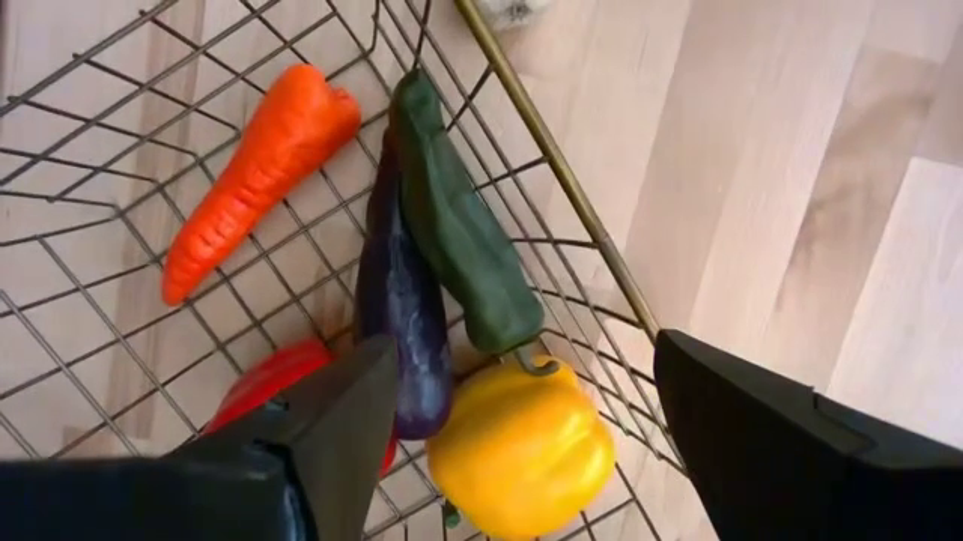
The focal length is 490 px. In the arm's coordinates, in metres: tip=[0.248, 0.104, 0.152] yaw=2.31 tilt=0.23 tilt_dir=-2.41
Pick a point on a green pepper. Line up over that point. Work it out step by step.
Green pepper: at (458, 239)
Where the gripper would land: (507, 285)
Offset right in the picture ≈ -0.021 m
Offset up in the picture ≈ 0.019 m
Picture right, in the arm's axes = (cos(yaw), sin(yaw)) = (cos(2.31), sin(2.31)) = (-0.674, 0.739)
Picture up, in the arm's axes = (-sin(yaw), cos(yaw)) = (-0.739, -0.674)
Move = offset right · picture right + offset up · picture up = -0.021 · (-0.674, 0.739) + 0.019 · (-0.739, -0.674) = (0.000, -0.028) m
Target = tip + move = (0.248, 0.104) + (0.000, -0.028) = (0.248, 0.076) m
Distance to move = √(0.000² + (-0.028)²) = 0.028 m
Lined up to begin with (within 0.02 m)? 0.028 ≥ 0.02, so no
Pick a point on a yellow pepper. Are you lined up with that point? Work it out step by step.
Yellow pepper: at (518, 450)
Where the gripper would land: (507, 285)
Offset right in the picture ≈ 0.005 m
Offset up in the picture ≈ -0.069 m
Picture right, in the arm's axes = (cos(yaw), sin(yaw)) = (cos(2.31), sin(2.31)) = (-0.674, 0.739)
Picture up, in the arm's axes = (-sin(yaw), cos(yaw)) = (-0.739, -0.674)
Move = offset right · picture right + offset up · picture up = 0.005 · (-0.674, 0.739) + (-0.069) · (-0.739, -0.674) = (0.048, 0.050) m
Target = tip + move = (0.248, 0.104) + (0.048, 0.050) = (0.296, 0.154) m
Distance to move = √(0.048² + 0.050²) = 0.069 m
Lined up (within 0.02 m)? 0.069 ≥ 0.02, so no
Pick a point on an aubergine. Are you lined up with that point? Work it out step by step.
Aubergine: at (402, 325)
Where the gripper would land: (507, 285)
Offset right in the picture ≈ -0.044 m
Offset up in the picture ≈ -0.017 m
Picture right, in the arm's axes = (cos(yaw), sin(yaw)) = (cos(2.31), sin(2.31)) = (-0.674, 0.739)
Picture up, in the arm's axes = (-sin(yaw), cos(yaw)) = (-0.739, -0.674)
Move = offset right · picture right + offset up · picture up = -0.044 · (-0.674, 0.739) + (-0.017) · (-0.739, -0.674) = (0.042, -0.021) m
Target = tip + move = (0.248, 0.104) + (0.042, -0.021) = (0.290, 0.083) m
Distance to move = √(0.042² + (-0.021)²) = 0.047 m
Lined up (within 0.02 m)? 0.047 ≥ 0.02, so no
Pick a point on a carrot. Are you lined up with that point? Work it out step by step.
Carrot: at (247, 158)
Where the gripper would land: (507, 285)
Offset right in the picture ≈ -0.117 m
Offset up in the picture ≈ 0.054 m
Picture right, in the arm's axes = (cos(yaw), sin(yaw)) = (cos(2.31), sin(2.31)) = (-0.674, 0.739)
Picture up, in the arm's axes = (-sin(yaw), cos(yaw)) = (-0.739, -0.674)
Move = offset right · picture right + offset up · picture up = -0.117 · (-0.674, 0.739) + 0.054 · (-0.739, -0.674) = (0.039, -0.123) m
Target = tip + move = (0.248, 0.104) + (0.039, -0.123) = (0.287, -0.019) m
Distance to move = √(0.039² + (-0.123)²) = 0.129 m
Lined up (within 0.02 m)? 0.129 ≥ 0.02, so no
